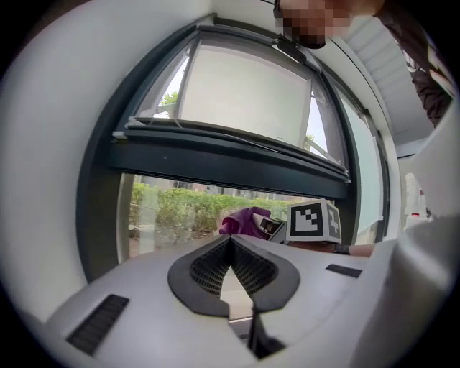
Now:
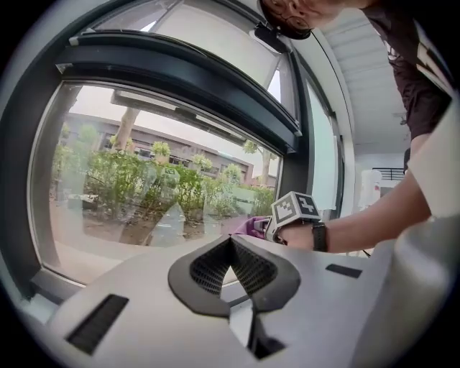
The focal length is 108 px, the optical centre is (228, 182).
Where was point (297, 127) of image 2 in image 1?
[346, 177]
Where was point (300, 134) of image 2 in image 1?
[349, 181]
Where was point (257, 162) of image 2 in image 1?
hidden
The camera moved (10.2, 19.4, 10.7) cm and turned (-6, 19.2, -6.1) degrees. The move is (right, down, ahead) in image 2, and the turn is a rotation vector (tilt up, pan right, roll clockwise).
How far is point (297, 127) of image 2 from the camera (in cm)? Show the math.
In image 1: (346, 177)
Lens distortion: too large to triangulate
Estimated depth ~ 34.8 cm
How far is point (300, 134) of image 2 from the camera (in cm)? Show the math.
In image 1: (349, 181)
Lens distortion: too large to triangulate
Estimated depth ~ 36.7 cm
